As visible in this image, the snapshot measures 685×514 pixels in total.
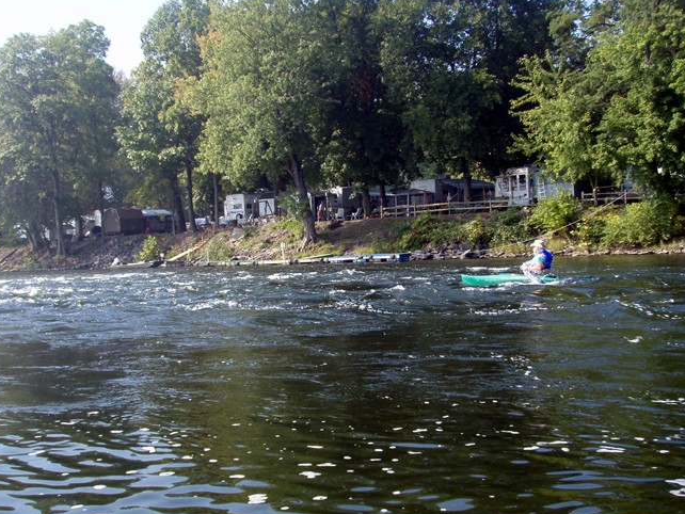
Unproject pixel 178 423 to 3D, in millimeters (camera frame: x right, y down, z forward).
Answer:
(-2064, 2104, 9165)

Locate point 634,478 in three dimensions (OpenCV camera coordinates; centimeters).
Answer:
(265, 201, 662)

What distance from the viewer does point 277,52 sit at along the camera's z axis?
50579 mm

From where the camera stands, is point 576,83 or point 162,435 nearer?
point 162,435

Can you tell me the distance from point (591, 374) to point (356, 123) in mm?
45770

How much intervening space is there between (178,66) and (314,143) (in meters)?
17.9

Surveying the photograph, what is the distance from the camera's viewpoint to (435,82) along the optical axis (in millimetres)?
50497

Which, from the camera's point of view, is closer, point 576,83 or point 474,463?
point 474,463

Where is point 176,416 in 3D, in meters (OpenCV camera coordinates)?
(-2.18, 2.10, 9.56)

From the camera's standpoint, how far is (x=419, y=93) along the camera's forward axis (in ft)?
172

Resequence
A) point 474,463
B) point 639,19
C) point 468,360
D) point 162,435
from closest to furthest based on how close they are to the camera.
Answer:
point 474,463 < point 162,435 < point 468,360 < point 639,19

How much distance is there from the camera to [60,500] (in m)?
6.64

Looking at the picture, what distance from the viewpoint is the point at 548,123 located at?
45778 mm

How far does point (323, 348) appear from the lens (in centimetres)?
1470

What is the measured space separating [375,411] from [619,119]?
116 ft

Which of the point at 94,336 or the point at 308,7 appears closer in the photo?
the point at 94,336

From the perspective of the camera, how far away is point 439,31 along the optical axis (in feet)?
167

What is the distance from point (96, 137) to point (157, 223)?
11.1 meters

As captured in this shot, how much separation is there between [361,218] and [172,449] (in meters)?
51.7

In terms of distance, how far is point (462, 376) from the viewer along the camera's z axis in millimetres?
11323

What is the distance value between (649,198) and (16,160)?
53.5 m

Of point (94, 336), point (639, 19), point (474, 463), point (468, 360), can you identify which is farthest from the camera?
point (639, 19)

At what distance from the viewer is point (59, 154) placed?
222 feet
